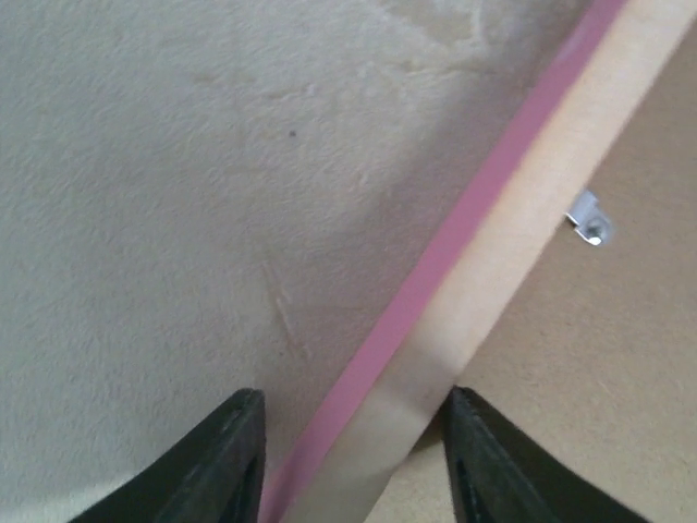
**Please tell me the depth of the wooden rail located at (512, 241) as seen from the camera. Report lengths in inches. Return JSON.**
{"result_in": 3.4}

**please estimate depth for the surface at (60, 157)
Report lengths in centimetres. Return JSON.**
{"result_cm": 8.8}

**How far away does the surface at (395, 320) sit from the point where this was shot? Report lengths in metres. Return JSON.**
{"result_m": 0.093}

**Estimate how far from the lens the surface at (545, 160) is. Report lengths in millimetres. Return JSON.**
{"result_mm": 87}

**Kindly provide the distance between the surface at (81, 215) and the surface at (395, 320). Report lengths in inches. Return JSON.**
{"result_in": 2.8}

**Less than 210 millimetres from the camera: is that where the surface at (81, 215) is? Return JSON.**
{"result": true}

